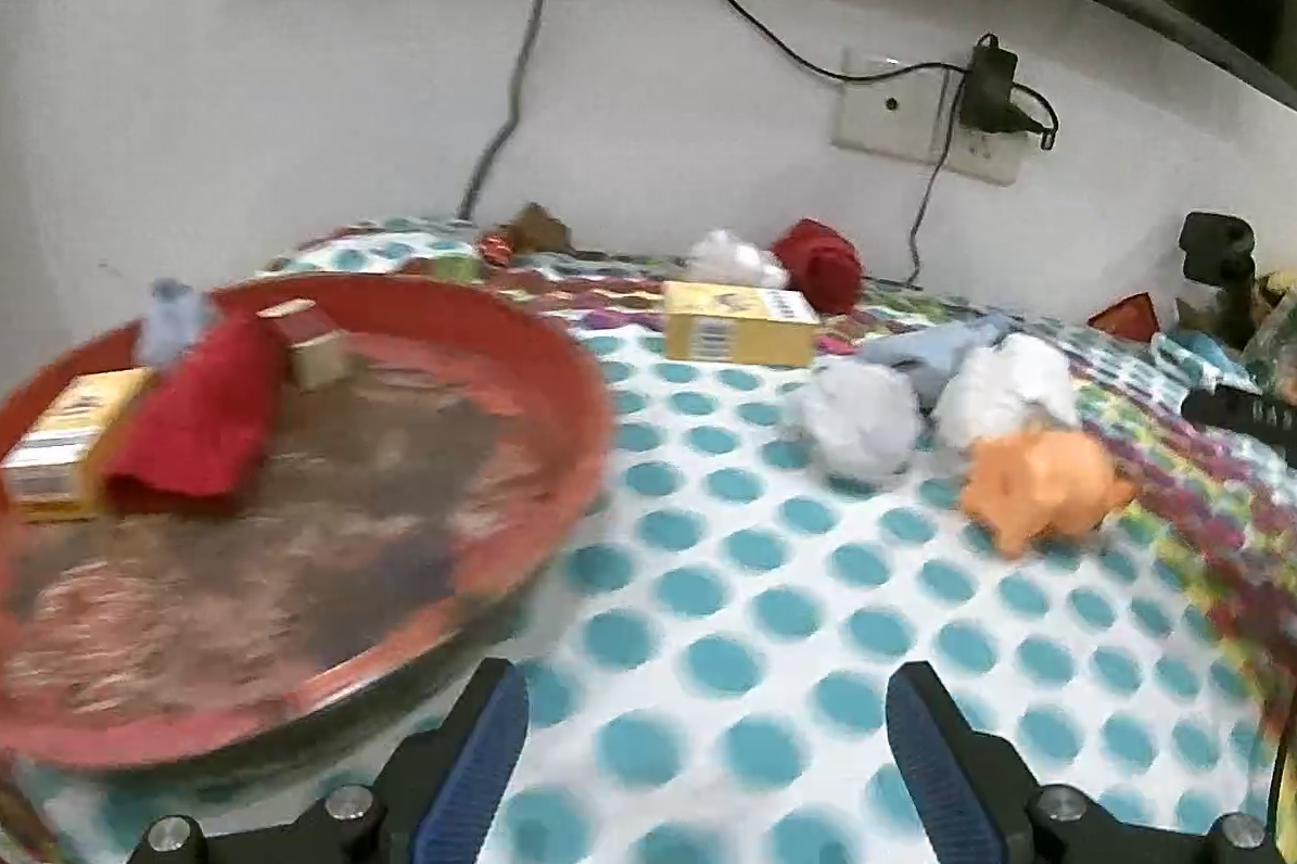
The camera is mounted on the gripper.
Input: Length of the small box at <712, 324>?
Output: 87 mm
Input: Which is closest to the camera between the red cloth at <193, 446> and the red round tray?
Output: the red cloth
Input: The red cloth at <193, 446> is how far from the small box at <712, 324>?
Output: 268 mm
